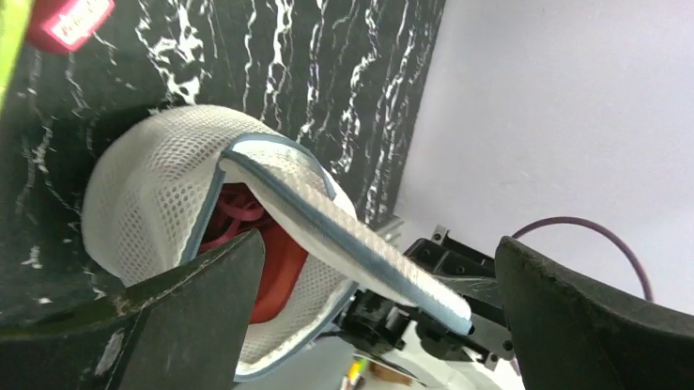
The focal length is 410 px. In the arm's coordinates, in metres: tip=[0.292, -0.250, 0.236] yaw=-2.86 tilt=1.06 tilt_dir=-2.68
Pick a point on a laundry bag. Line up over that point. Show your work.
Laundry bag: pixel (199, 148)
Spot straight below the gripper: (54, 93)
Offset right in the image ≈ 0.020 m
Offset up in the image ≈ -0.018 m
Image right, in the arm's axes = (cos(yaw), sin(yaw)) = (cos(-2.86), sin(-2.86)) = (-0.961, -0.278)
Image up, in the arm's axes = (-sin(yaw), cos(yaw)) = (0.278, -0.961)
Move = offset right × image right + offset up × image up = 0.020 × (-0.961, -0.278) + (-0.018) × (0.278, -0.961) = (-0.024, 0.012) m
New position = tip + move = (0.292, -0.250) + (-0.024, 0.012) = (0.268, -0.238) m
Distance to move = √((-0.024)² + 0.012²) = 0.027 m
Lined up to begin with (within 0.02 m)? 0.027 ≥ 0.02, so no
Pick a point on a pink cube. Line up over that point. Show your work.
Pink cube: pixel (71, 8)
Spot straight below the gripper: (54, 93)
Offset right in the image ≈ 0.007 m
Offset up in the image ≈ 0.053 m
Image right, in the arm's axes = (cos(yaw), sin(yaw)) = (cos(-2.86), sin(-2.86)) = (-0.961, -0.278)
Image up, in the arm's axes = (-sin(yaw), cos(yaw)) = (0.278, -0.961)
Move = offset right × image right + offset up × image up = 0.007 × (-0.961, -0.278) + 0.053 × (0.278, -0.961) = (0.008, -0.053) m
New position = tip + move = (0.292, -0.250) + (0.008, -0.053) = (0.300, -0.303) m
Distance to move = √(0.008² + (-0.053)²) = 0.054 m
Lined up to begin with (within 0.02 m)? 0.054 ≥ 0.02, so no
